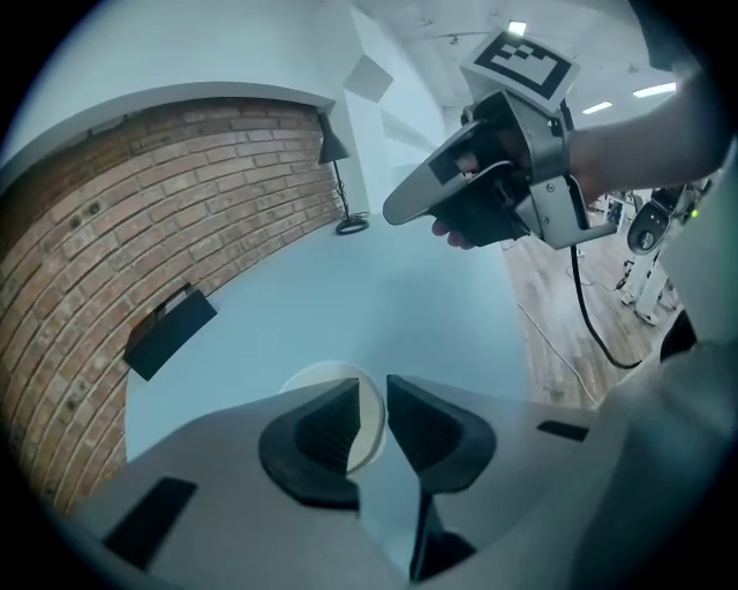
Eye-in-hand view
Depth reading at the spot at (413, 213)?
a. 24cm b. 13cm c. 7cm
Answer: b.
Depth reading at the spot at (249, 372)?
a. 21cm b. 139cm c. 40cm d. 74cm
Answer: a.
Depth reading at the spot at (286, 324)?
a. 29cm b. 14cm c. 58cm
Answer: a.
